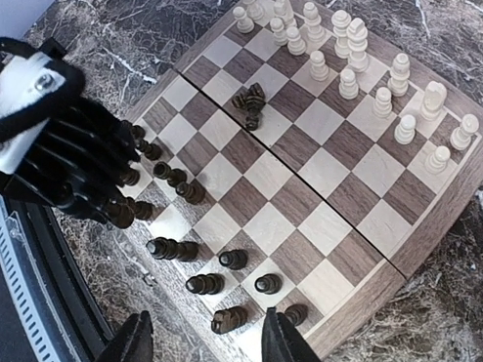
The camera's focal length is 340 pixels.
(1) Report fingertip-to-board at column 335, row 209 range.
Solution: 165 mm
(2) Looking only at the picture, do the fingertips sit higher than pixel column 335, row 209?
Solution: no
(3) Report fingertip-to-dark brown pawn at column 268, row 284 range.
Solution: 127 mm
